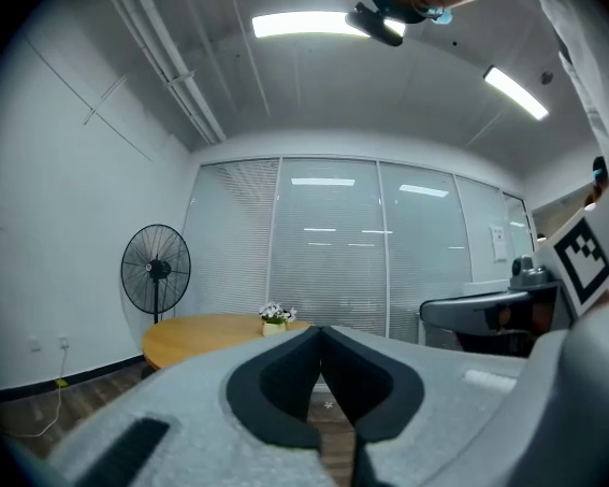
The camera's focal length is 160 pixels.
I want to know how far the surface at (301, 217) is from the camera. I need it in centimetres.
Roughly 160 centimetres.
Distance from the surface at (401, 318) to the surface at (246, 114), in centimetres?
They're about 329 centimetres apart.
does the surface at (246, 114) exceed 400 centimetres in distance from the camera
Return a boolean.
false
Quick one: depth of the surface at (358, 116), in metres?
I'd say 1.89 metres.
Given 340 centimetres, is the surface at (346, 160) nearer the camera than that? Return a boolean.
true
